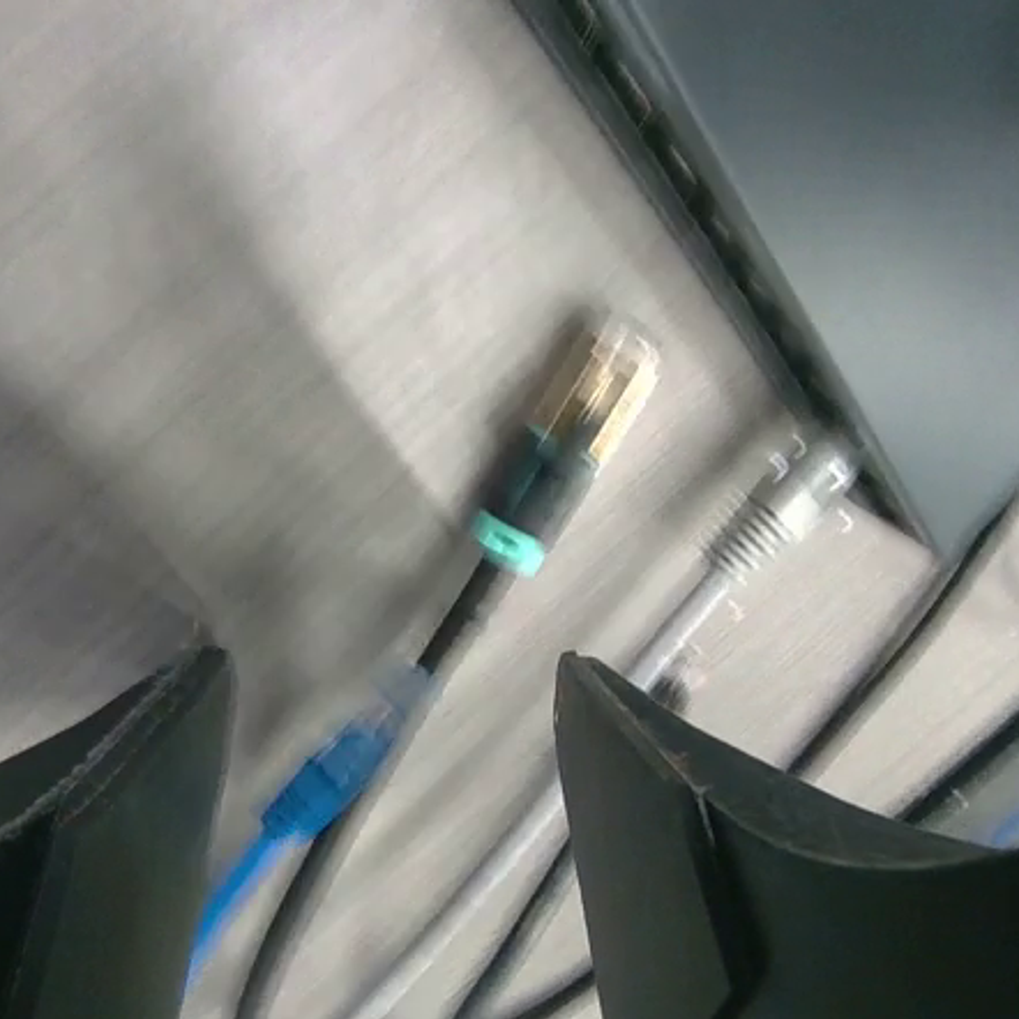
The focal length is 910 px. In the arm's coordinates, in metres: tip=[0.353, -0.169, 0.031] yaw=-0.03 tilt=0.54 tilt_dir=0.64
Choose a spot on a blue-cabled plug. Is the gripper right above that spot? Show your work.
Blue-cabled plug: at (326, 780)
Going straight down, the gripper lands at: (348, 617)
Error right in the picture: about -0.014 m
Error up in the picture: about -0.015 m
Picture right, in the arm's axes = (cos(yaw), sin(yaw)) = (cos(-0.03), sin(-0.03)) = (1.000, -0.030)
Picture up, in the arm's axes = (-sin(yaw), cos(yaw)) = (0.030, 1.000)
Move = error right * picture right + error up * picture up = -0.014 * (1.000, -0.030) + (-0.015) * (0.030, 1.000) = (-0.014, -0.015) m
Goal = tip + move = (0.353, -0.169) + (-0.014, -0.015) = (0.339, -0.184) m
Distance to move = sqrt((-0.014)^2 + (-0.015)^2) = 0.021 m
Lined up (within 0.02 m)? 0.021 >= 0.02, so no
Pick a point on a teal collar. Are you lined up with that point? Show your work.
Teal collar: at (508, 545)
Going straight down, the gripper lands at: (348, 617)
Error right in the picture: about 0.027 m
Error up in the picture: about 0.013 m
Picture right, in the arm's axes = (cos(yaw), sin(yaw)) = (cos(-0.03), sin(-0.03)) = (1.000, -0.030)
Picture up, in the arm's axes = (-sin(yaw), cos(yaw)) = (0.030, 1.000)
Move = error right * picture right + error up * picture up = 0.027 * (1.000, -0.030) + 0.013 * (0.030, 1.000) = (0.027, 0.012) m
Goal = tip + move = (0.353, -0.169) + (0.027, 0.012) = (0.380, -0.157) m
Distance to move = sqrt(0.027^2 + 0.012^2) = 0.030 m
Lined up (within 0.02 m)? 0.030 >= 0.02, so no
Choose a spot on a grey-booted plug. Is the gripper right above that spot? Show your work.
Grey-booted plug: at (775, 512)
Going straight down, the gripper lands at: (348, 617)
Error right in the picture: about 0.082 m
Error up in the picture: about 0.010 m
Picture right, in the arm's axes = (cos(yaw), sin(yaw)) = (cos(-0.03), sin(-0.03)) = (1.000, -0.030)
Picture up, in the arm's axes = (-sin(yaw), cos(yaw)) = (0.030, 1.000)
Move = error right * picture right + error up * picture up = 0.082 * (1.000, -0.030) + 0.010 * (0.030, 1.000) = (0.082, 0.008) m
Goal = tip + move = (0.353, -0.169) + (0.082, 0.008) = (0.435, -0.161) m
Distance to move = sqrt(0.082^2 + 0.008^2) = 0.082 m
Lined up (within 0.02 m)? 0.082 >= 0.02, so no
